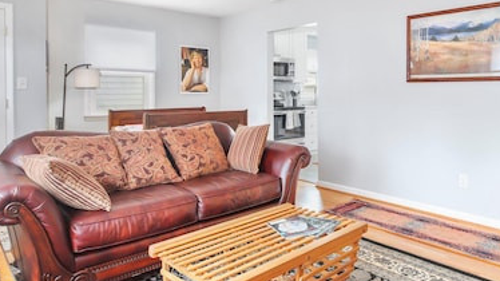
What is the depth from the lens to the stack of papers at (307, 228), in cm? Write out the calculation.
Opposite edges: (269, 226), (339, 222)
Actual span parallel to the image plane ≈ 36.5 cm
Span in the image = √((339 - 269)² + (226 - 222)²) = 70 px
Focal length ≈ 380 px
Distance from the camera = focal length · actual span / span in the image = 380 · 36.5 / 70 = 198.1 cm
